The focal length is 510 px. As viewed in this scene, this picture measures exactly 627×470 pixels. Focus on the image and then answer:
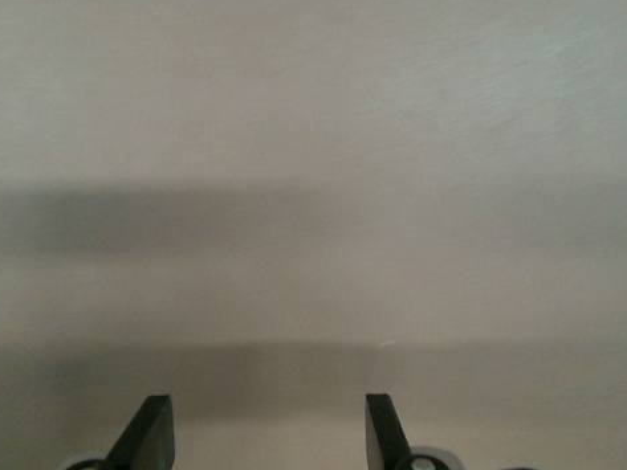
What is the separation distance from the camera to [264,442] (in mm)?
233

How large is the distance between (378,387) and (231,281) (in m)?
0.081

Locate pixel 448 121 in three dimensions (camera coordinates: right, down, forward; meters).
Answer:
(0.056, -0.047, 0.213)

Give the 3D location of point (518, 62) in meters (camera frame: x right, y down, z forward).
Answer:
(0.084, -0.071, 0.210)

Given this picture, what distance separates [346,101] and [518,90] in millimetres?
71

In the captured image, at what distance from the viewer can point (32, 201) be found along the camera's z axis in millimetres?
217

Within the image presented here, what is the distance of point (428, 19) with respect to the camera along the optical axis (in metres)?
0.207

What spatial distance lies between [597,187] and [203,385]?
19.1 cm

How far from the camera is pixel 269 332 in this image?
0.225 meters

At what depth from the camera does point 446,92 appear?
0.211 meters

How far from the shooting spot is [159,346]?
0.742ft

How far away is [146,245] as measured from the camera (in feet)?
0.721

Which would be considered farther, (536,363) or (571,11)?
(536,363)

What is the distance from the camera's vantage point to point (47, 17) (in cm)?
20.6

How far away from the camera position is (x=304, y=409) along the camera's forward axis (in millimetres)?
231

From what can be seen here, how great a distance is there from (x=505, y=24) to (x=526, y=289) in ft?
0.365

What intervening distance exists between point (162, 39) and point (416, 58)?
105 millimetres

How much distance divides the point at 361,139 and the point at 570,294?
0.114 m

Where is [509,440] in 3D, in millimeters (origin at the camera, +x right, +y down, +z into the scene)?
(89, 93, 234)
